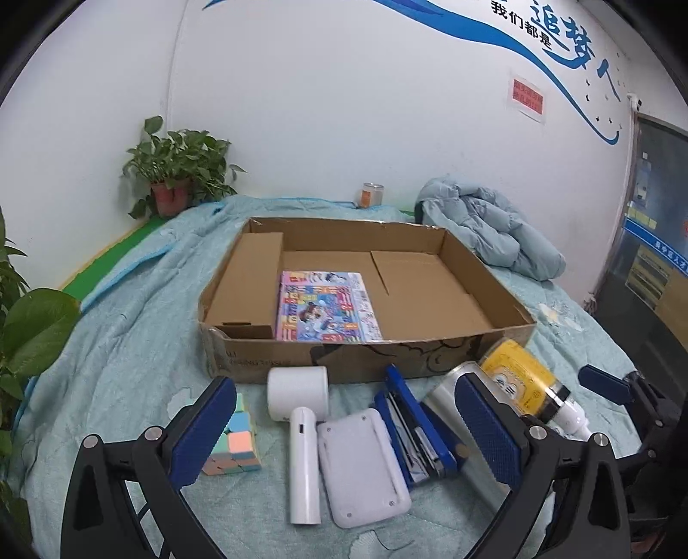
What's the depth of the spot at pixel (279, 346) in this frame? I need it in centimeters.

24.8 cm.

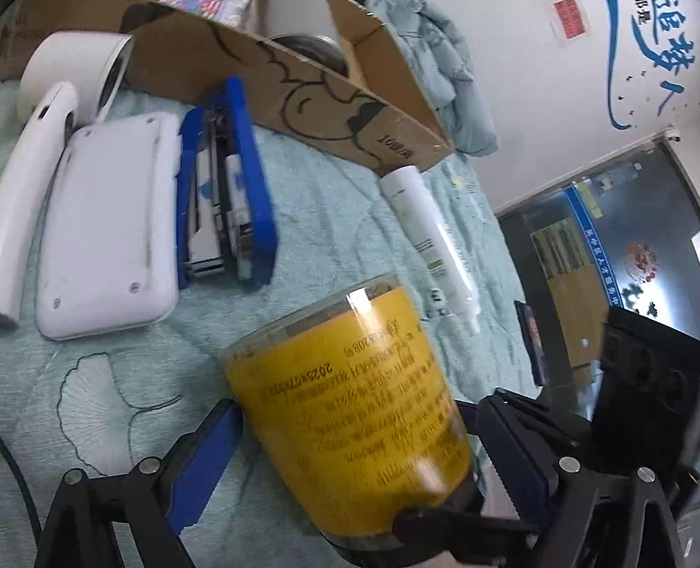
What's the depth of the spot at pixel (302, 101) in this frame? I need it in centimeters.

19.9 cm.

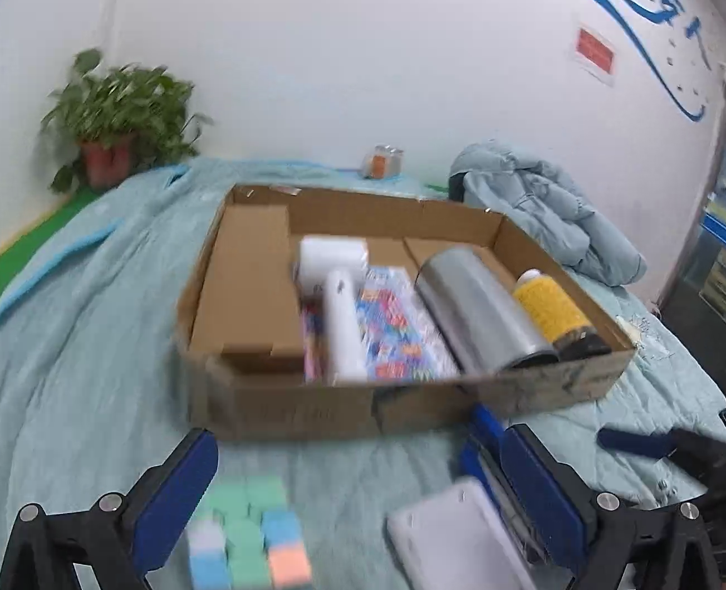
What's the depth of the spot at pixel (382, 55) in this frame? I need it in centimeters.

79.8 cm.

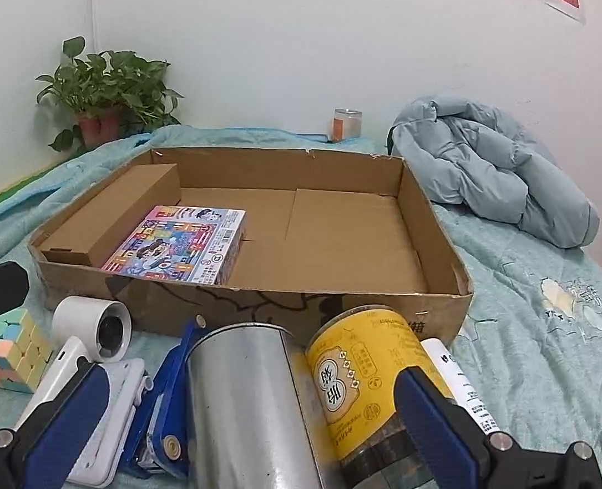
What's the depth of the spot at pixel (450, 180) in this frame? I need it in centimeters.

54.8 cm.

